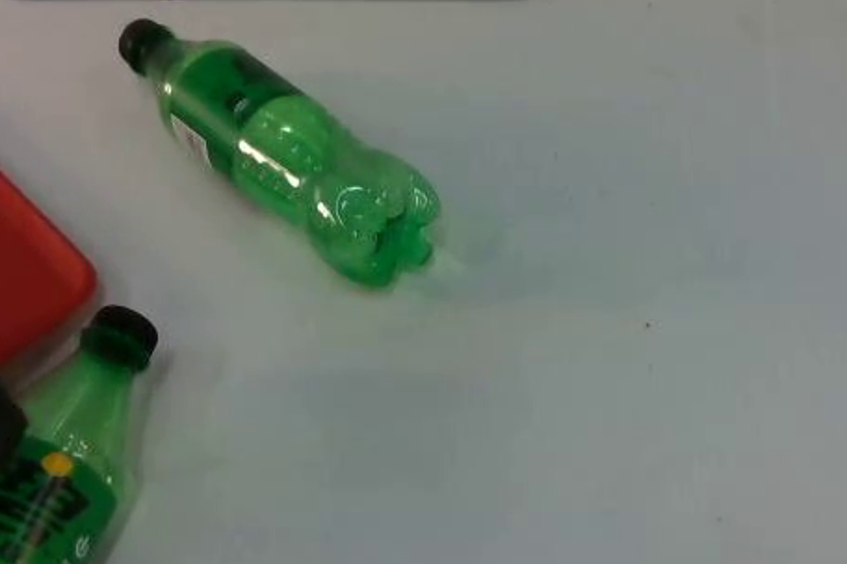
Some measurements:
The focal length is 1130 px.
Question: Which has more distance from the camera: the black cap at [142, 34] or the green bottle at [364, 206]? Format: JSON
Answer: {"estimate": "black cap"}

